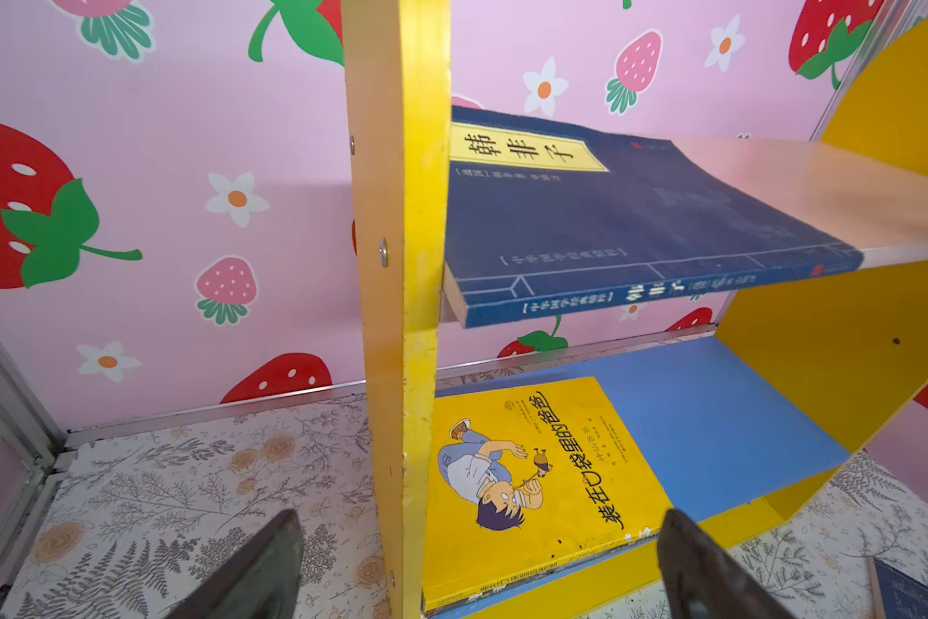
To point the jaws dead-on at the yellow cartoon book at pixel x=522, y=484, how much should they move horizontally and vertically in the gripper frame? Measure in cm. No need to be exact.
right by 3, down by 18
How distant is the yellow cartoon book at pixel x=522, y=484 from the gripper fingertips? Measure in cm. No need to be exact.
25
